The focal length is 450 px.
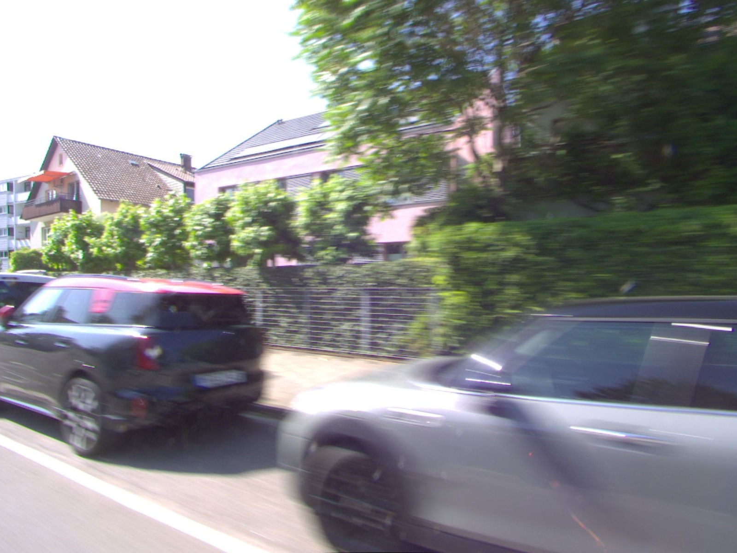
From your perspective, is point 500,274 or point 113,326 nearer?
point 113,326

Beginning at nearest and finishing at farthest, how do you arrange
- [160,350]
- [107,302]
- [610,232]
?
[160,350] → [107,302] → [610,232]

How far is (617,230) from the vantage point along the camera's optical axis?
611cm

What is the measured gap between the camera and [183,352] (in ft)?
13.6

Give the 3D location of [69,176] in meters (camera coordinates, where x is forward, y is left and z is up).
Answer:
(33.10, 21.41, 6.84)

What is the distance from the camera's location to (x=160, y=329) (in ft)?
13.5

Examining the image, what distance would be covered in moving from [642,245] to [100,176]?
112ft

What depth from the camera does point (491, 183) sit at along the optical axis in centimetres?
1121

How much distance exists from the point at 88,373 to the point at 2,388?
8.66 ft

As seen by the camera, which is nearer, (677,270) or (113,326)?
(113,326)

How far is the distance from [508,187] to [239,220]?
605 cm

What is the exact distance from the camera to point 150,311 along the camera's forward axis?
4.30m

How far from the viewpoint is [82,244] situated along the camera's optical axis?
15.5 metres

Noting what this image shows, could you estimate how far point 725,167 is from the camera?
8170 millimetres

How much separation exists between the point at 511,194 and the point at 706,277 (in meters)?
4.78

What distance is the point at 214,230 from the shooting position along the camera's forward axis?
37.6ft

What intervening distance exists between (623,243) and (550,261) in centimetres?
97

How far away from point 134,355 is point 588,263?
561 cm

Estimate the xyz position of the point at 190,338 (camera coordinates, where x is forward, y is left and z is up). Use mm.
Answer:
(4234, 1650, -552)

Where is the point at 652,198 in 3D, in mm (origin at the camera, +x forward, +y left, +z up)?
(9807, -6251, 1637)

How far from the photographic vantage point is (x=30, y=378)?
4929mm

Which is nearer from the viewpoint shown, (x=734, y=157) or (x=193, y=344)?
(x=193, y=344)

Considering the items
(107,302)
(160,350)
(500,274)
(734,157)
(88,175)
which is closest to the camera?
(160,350)
